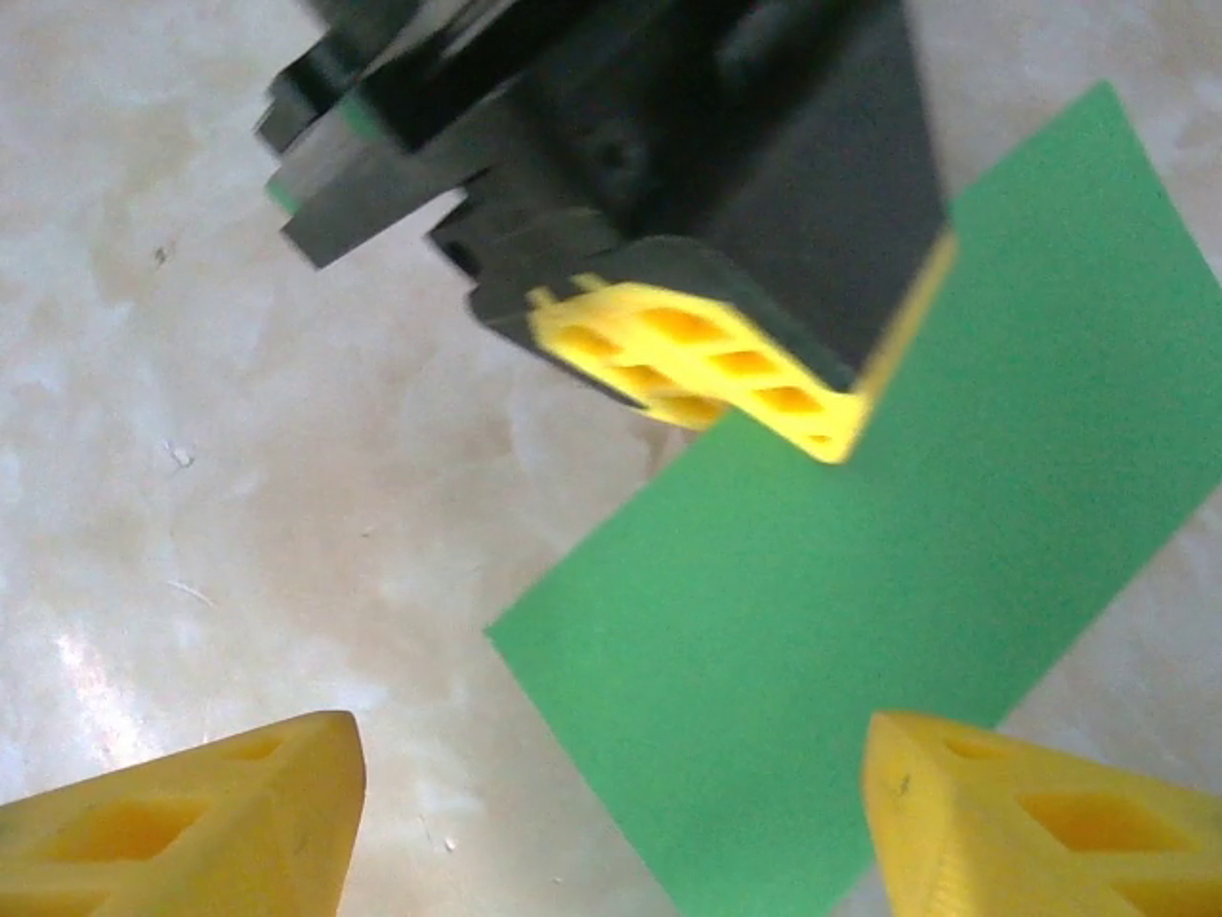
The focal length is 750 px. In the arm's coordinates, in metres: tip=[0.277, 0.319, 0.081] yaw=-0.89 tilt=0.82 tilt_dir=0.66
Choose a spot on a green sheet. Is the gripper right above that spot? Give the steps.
Green sheet: pixel (736, 810)
Where the gripper would land: (605, 752)
Gap right in the picture ≈ 0.025 m
Gap up in the picture ≈ -0.012 m
Picture right, in the arm's axes = (cos(yaw), sin(yaw)) = (cos(-0.89), sin(-0.89)) = (0.629, -0.777)
Picture up, in the arm's axes = (-sin(yaw), cos(yaw)) = (0.777, 0.629)
Move = gap right · picture right + gap up · picture up = 0.025 · (0.629, -0.777) + (-0.012) · (0.777, 0.629) = (0.006, -0.027) m
New position = tip + move = (0.277, 0.319) + (0.006, -0.027) = (0.283, 0.292) m
Length of the move = √(0.006² + (-0.027)²) = 0.028 m
Lined up (within 0.02 m)? 0.028 ≥ 0.02, so no
